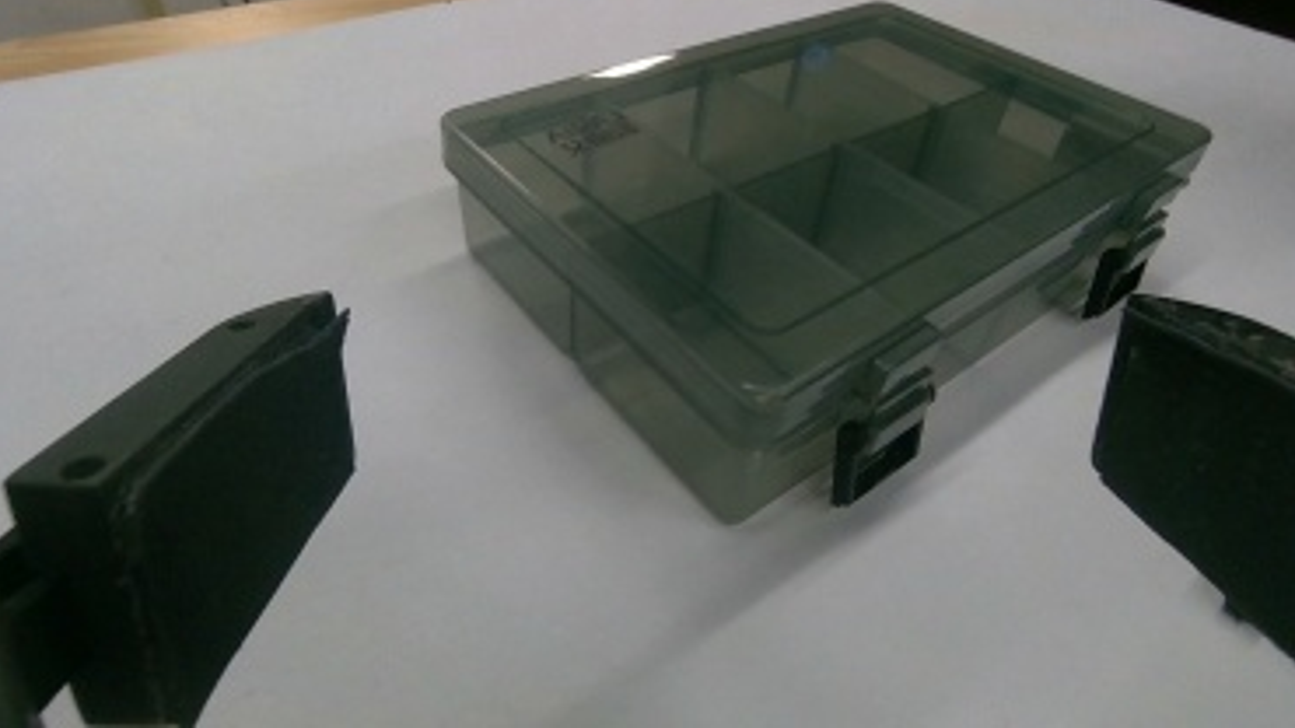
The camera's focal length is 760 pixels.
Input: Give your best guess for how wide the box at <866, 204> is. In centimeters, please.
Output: 20.3 centimeters.
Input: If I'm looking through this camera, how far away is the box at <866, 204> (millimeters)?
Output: 226 millimeters.
